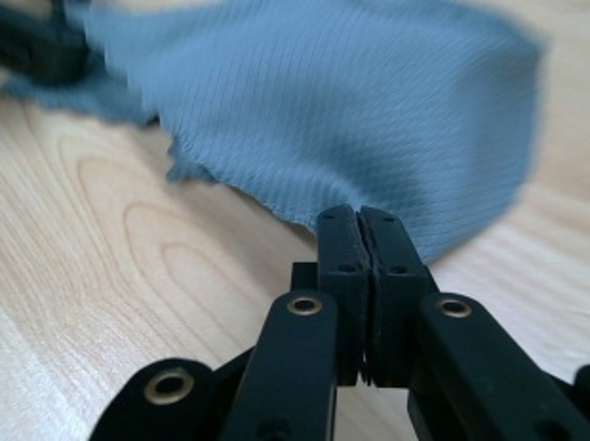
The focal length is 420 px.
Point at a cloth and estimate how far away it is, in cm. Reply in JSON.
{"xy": [347, 124], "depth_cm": 13.4}
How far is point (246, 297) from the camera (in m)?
0.13
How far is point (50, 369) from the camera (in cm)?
11.5
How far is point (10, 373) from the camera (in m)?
0.11
